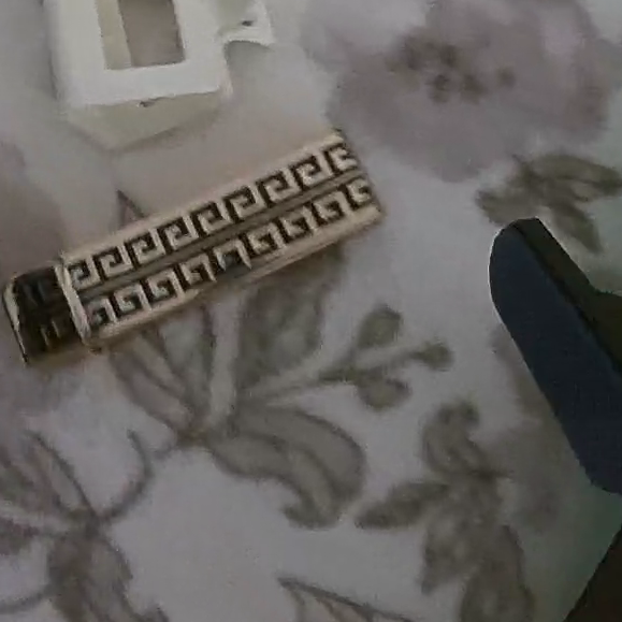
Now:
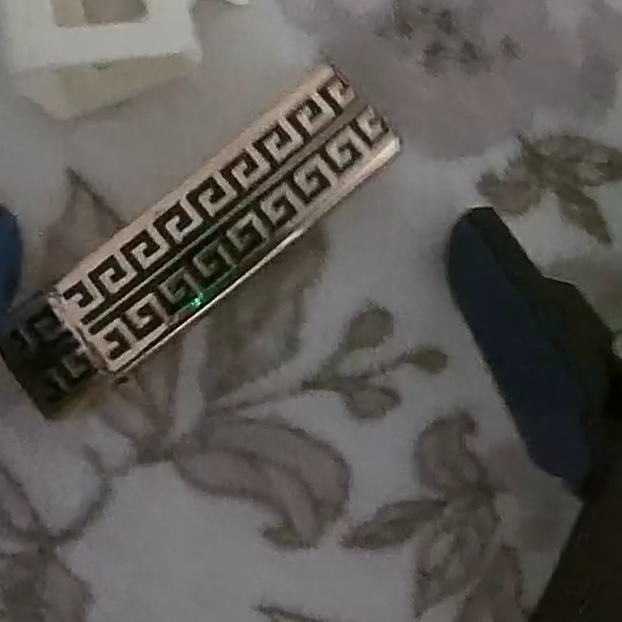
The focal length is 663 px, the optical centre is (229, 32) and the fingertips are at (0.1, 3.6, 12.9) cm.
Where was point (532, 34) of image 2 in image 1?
[528, 65]
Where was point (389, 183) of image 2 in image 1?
[396, 205]
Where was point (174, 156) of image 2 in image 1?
[208, 179]
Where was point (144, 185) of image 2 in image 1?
[181, 203]
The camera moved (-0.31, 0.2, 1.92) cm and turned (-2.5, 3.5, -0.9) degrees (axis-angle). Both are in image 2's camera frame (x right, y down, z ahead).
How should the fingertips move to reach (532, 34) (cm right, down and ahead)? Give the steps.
Match in image 1: (528, 65)
Lens distortion: significant, but it mostly cancels in the depth
With the camera's turn undone = (528, 65) rotated by (2.5, -3.5, 0.9) degrees = (480, 40)
Parallax in x = 480 - 532 = -52 px
Pixels from centre = 480 - 229 = 251 px
Depth = (focal length × move right - pixels from centre × move ahead) / parallax = (663 × (-0.31) - 251 × 1.92) / (-52) = (-205.53 - 481.92) / (-52) = -687.45 / (-52) = 13.2 cm
Right of the camera ≈ 6.5 cm
Down from the camera ≈ 0.0 cm
Offset = (right, down, depth) - fingertips = (6.5, 0.0, 13.2) - (0.1, 3.6, 12.9) = (6.4, -3.6, 0.3) cm
If I closed now, would that point be between the fingertips? no
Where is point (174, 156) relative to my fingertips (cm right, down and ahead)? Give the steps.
Match in image 1: (208, 179)
Lens distortion: small
With the camera's turn undone = (208, 179) rotated by (2.5, -3.5, 0.9) degrees = (166, 149)
Parallax in x = 166 - 174 = -8 px, too small to triangulate
Estimated depth ≈ 12.8 cm
Right of the camera = (x - centre x) × depth / focal length = (174 - 229) × 12.8 / 663 = -1.1 cm
Down from the camera = (y - centre y) × depth / focal length = (156 - 32) × 12.8 / 663 = 2.4 cm
Offset = (right, down, depth) - fingertips = (-1.1, 2.4, 12.8) - (0.1, 3.6, 12.9) = (-1.2, -1.2, -0.1) cm
If I closed now, would that point be between the fingertips? maybe
